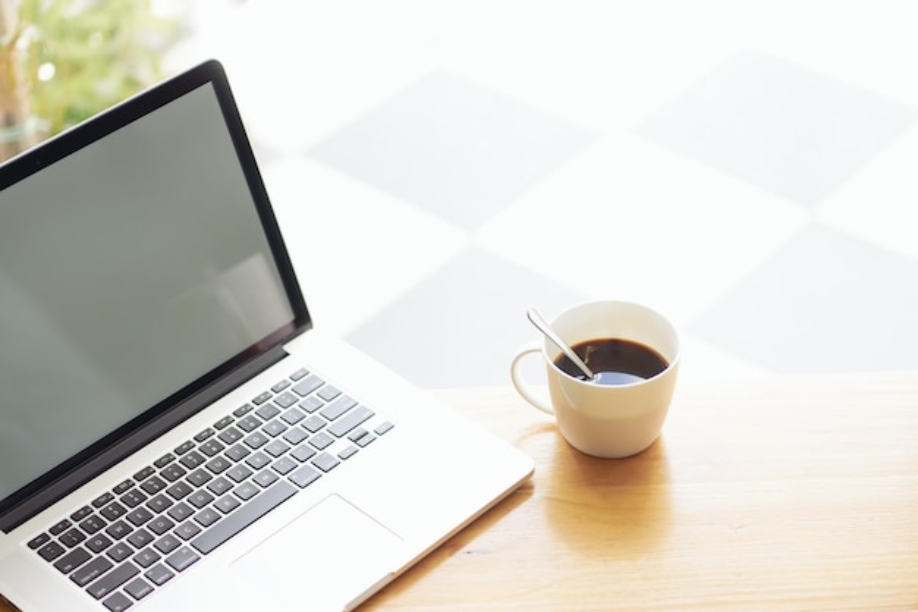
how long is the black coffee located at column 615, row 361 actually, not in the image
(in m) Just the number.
0.08
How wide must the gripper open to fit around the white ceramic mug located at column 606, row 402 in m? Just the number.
0.11
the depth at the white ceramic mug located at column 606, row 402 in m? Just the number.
1.37
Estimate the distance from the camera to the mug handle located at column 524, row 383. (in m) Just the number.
1.46
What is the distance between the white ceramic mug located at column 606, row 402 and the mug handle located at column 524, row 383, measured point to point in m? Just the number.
0.10
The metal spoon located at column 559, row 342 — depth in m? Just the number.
1.41
